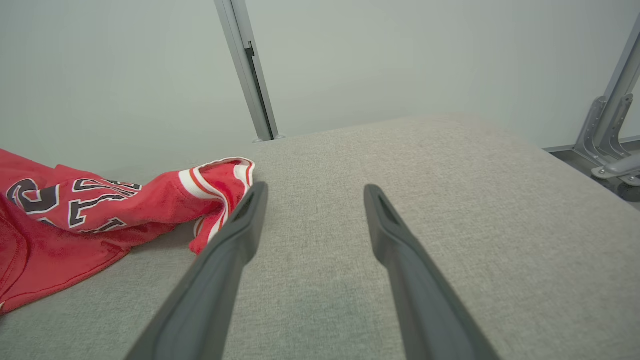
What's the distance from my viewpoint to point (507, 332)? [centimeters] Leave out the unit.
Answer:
15.0
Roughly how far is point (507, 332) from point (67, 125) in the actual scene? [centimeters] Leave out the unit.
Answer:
104.9
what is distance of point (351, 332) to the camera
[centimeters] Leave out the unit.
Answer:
16.3
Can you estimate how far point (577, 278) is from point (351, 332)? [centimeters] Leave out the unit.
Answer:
17.1
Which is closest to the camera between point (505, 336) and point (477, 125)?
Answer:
point (505, 336)
